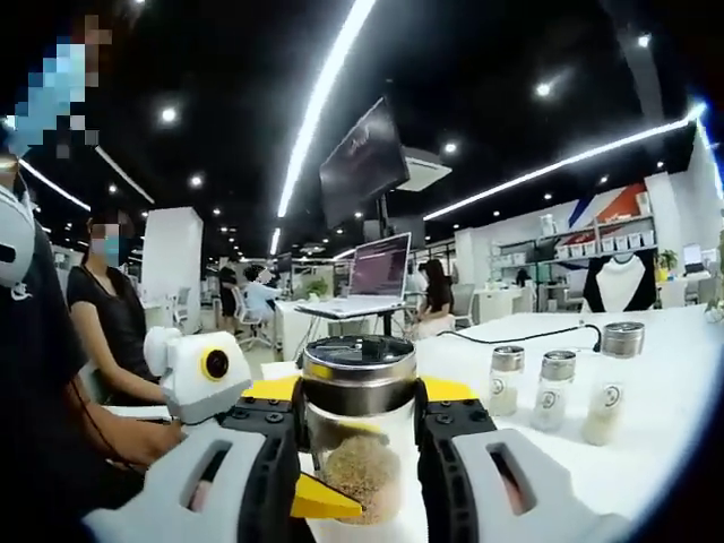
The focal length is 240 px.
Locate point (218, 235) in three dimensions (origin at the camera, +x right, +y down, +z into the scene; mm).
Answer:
(-3805, -959, 5594)

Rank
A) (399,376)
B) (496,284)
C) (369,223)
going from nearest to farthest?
(399,376) → (369,223) → (496,284)

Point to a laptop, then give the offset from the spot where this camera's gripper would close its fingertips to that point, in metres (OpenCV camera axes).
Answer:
(379,272), offset (0.061, -0.053, 0.757)

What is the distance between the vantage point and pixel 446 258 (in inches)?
229.44

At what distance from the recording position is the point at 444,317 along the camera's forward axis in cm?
223.8

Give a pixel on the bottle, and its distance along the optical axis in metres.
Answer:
(359, 453), 0.079 metres

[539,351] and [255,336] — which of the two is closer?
[539,351]

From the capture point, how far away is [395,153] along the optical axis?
2.202 ft

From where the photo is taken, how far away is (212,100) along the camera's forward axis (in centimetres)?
172.3

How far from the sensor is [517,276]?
4.625 m

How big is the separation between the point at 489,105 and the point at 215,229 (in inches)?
251.52

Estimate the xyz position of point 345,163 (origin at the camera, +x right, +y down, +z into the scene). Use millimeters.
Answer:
(-61, -455, 933)

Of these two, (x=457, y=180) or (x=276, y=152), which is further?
(x=457, y=180)

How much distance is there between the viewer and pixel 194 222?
4099mm

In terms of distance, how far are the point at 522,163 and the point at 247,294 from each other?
5093 millimetres

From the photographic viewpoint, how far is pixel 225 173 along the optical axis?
10.818 feet

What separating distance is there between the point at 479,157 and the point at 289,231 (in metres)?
4.540

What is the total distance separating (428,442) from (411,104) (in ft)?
9.750

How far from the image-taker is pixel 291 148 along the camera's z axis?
2967 mm
